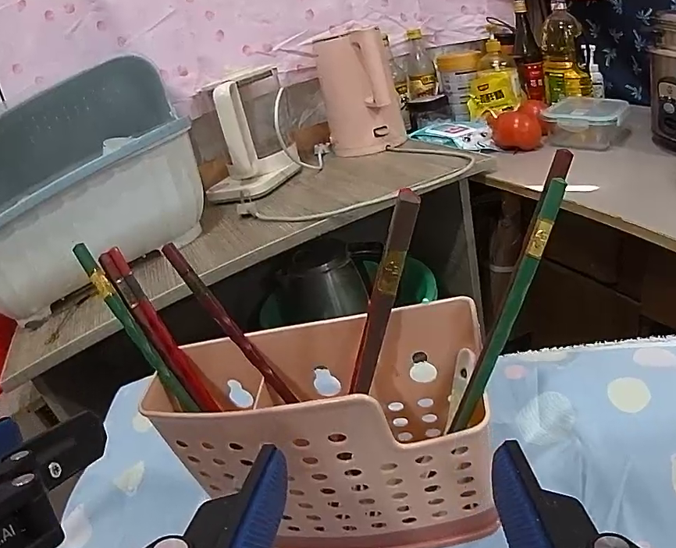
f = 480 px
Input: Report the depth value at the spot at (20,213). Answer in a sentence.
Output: In camera coordinates, the spot at (20,213) has a depth of 55.6cm.
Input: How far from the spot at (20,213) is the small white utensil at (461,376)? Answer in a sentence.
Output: The spot at (20,213) lies at a distance from the small white utensil at (461,376) of about 60.2cm.
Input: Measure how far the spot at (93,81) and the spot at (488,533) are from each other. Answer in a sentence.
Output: The Euclidean distance from the spot at (93,81) to the spot at (488,533) measures 82.2cm.
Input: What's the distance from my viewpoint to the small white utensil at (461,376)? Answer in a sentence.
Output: The depth of the small white utensil at (461,376) is 26.7cm.
